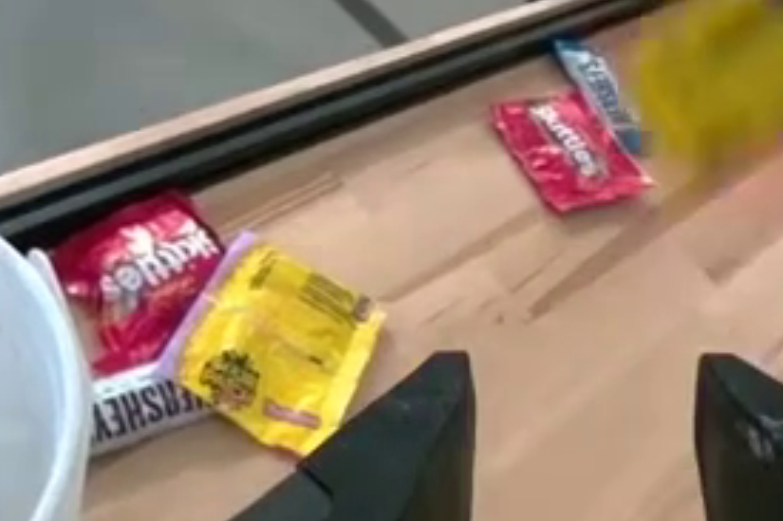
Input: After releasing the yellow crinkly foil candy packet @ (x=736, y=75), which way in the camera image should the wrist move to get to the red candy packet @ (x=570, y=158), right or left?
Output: left
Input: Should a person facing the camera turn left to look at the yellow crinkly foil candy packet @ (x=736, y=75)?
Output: yes
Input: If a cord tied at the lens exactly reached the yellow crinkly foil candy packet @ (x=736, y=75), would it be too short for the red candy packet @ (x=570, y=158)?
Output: yes
